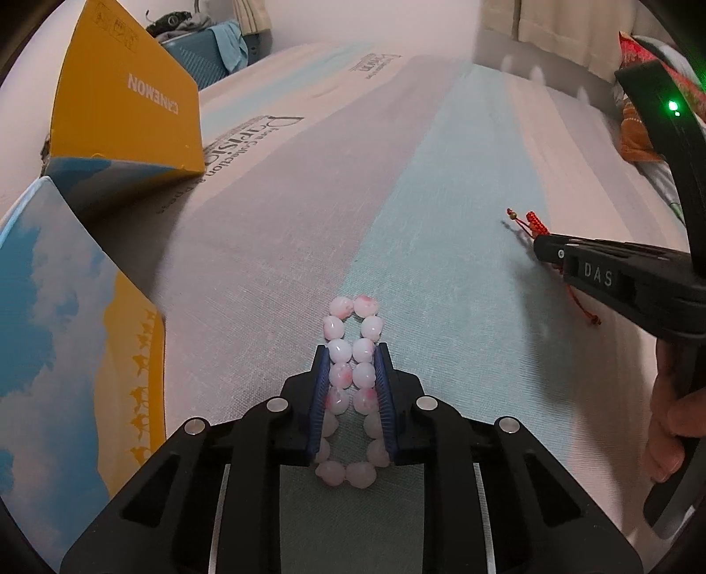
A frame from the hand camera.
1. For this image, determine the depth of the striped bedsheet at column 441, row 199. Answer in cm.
Looks like 20.2 centimetres.
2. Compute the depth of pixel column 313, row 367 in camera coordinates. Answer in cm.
Roughly 10.0 centimetres from the viewpoint.
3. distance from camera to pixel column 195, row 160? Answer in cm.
It's about 22.5 centimetres away.
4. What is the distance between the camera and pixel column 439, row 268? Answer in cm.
Approximately 15.9 centimetres.
